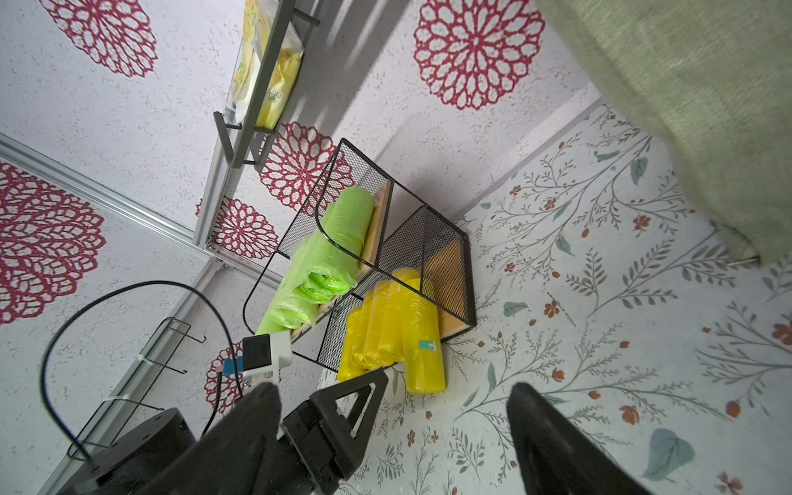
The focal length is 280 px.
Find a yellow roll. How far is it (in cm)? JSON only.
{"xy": [425, 370], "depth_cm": 35.2}
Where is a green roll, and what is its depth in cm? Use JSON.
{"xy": [328, 279], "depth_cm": 32.3}
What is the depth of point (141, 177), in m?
0.642
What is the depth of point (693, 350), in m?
0.190
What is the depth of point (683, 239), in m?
0.225
